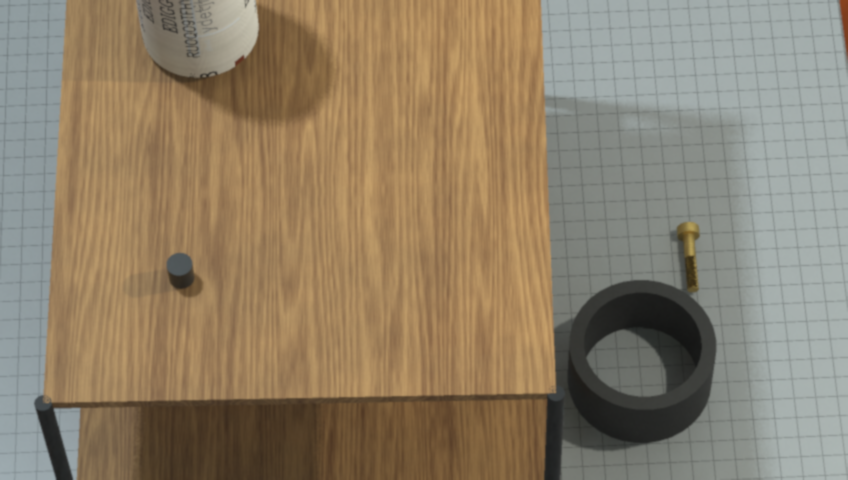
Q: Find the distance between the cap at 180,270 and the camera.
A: It's about 5.4 feet away.
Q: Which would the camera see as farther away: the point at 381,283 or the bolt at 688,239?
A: The bolt at 688,239 is the more distant one.
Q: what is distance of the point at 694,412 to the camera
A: 6.3 feet.
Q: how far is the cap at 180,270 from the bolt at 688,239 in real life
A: About 1.5 feet apart.
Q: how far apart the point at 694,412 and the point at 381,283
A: It comes to 1.1 feet.
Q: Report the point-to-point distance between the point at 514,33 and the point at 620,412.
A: Straight line: 1.0 feet.
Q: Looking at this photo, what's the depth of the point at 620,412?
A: Somewhere near 6.3 feet.
